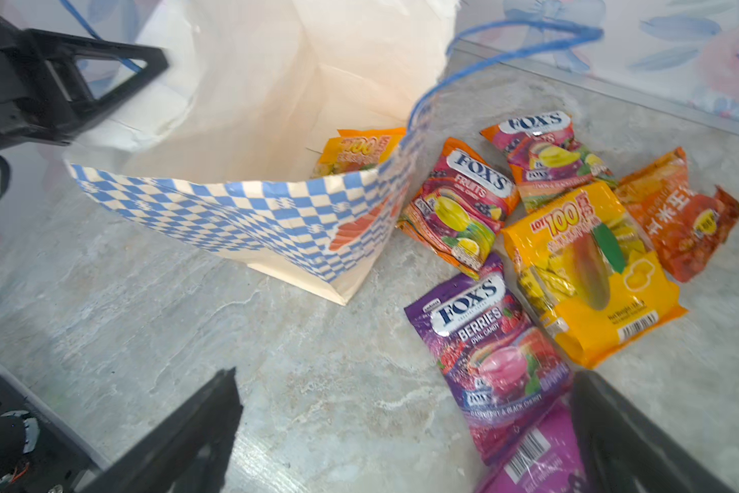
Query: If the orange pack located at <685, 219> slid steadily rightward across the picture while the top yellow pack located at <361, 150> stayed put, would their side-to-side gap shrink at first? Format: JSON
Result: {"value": "no"}
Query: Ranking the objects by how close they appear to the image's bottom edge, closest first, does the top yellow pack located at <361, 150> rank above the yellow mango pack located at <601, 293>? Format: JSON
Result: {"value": "no"}
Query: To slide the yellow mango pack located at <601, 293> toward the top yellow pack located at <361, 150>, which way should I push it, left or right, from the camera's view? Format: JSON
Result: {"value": "left"}
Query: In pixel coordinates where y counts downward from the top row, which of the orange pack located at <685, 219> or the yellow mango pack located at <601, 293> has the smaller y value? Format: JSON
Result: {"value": "the orange pack"}
